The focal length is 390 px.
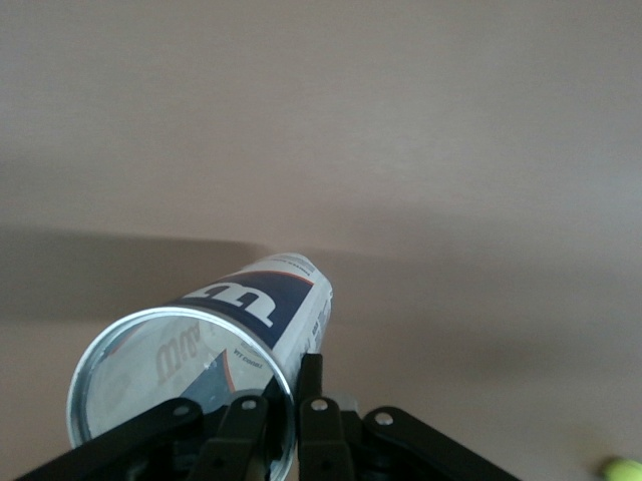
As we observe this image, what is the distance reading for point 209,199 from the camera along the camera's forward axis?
347 mm

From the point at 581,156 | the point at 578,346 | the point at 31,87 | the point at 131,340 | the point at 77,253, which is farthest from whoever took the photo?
the point at 578,346

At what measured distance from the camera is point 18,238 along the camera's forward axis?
31.3 cm

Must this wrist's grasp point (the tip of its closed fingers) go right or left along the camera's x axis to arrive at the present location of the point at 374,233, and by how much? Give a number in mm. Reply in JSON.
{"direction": "right", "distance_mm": 62}

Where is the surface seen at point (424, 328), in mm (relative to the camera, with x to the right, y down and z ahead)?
(114, 95, 440)

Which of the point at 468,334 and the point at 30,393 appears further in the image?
the point at 468,334

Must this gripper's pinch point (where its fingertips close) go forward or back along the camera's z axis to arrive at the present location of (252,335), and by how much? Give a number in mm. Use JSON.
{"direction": "back", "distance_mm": 36}

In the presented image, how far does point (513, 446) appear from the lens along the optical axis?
521mm

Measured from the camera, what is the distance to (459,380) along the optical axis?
47.0 centimetres

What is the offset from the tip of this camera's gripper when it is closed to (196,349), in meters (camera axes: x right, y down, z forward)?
(-0.050, -0.013, 0.019)

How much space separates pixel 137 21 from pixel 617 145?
522mm

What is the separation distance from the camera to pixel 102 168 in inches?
12.54

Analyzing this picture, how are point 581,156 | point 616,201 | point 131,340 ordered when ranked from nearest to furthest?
point 131,340 < point 581,156 < point 616,201

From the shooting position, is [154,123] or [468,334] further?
[468,334]

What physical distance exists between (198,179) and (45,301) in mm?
165

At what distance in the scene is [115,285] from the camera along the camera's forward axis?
0.341m

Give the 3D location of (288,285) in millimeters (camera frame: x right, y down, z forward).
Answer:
(-18, 20, 193)

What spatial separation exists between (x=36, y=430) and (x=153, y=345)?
293mm

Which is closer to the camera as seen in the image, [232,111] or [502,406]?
[232,111]

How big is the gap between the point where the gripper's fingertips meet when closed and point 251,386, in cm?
2.6

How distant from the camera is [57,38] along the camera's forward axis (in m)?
0.292

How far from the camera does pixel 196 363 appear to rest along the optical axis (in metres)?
0.178

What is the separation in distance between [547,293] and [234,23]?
0.456 m

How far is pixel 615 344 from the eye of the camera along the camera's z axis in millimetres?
532

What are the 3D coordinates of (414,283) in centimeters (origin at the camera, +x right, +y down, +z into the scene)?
(9.9, 4.2, 42.3)

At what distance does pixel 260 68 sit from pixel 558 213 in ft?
1.221

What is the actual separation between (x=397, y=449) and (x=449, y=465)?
0.045ft
